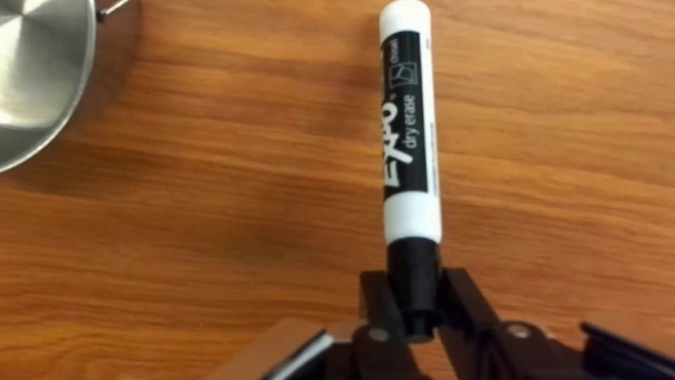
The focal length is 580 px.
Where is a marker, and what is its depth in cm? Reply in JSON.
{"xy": [410, 186], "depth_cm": 17.2}
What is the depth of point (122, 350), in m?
0.275
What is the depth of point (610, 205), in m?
0.257
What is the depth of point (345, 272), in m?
0.264
